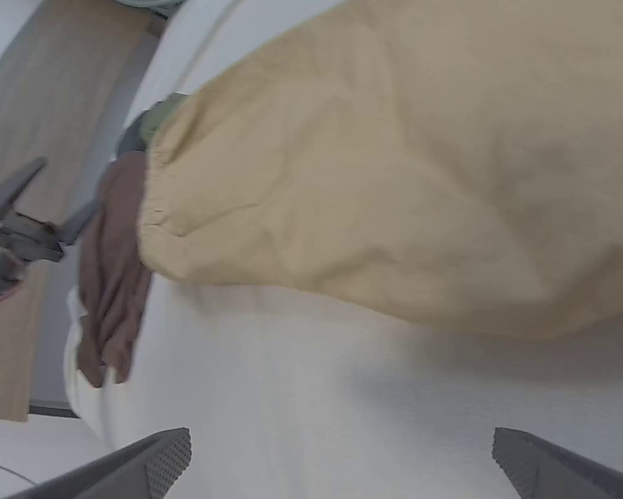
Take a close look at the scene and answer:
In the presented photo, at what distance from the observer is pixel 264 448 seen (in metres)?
0.193

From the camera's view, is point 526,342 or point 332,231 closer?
point 526,342

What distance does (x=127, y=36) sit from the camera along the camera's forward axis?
1014 mm

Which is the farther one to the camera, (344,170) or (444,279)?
(344,170)

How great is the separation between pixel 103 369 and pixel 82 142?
29.83 inches

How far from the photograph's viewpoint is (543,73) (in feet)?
0.430

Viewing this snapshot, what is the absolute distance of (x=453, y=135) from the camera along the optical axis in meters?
0.161

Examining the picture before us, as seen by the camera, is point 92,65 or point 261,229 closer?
point 261,229

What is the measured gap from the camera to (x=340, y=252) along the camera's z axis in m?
0.168

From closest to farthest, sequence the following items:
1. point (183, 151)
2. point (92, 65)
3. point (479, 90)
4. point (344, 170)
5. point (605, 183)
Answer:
1. point (605, 183)
2. point (479, 90)
3. point (344, 170)
4. point (183, 151)
5. point (92, 65)

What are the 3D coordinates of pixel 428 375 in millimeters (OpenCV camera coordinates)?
(53, 57, 136)

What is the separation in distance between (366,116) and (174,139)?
8.97 inches

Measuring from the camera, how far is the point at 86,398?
567 mm

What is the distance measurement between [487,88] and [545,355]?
0.451 feet

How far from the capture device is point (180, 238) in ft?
0.931

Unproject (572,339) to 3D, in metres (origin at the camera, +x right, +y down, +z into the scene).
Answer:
(0.099, 0.033, 0.099)

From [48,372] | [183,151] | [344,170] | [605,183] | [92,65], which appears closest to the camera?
[605,183]

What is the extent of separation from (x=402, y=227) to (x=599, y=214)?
9.0 cm

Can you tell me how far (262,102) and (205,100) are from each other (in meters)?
0.096

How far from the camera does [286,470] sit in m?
0.176

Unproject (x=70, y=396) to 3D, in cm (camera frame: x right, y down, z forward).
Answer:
(-60.5, 35.0, 66.4)

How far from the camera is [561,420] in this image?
0.092 m

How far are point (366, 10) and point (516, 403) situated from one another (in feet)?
0.901
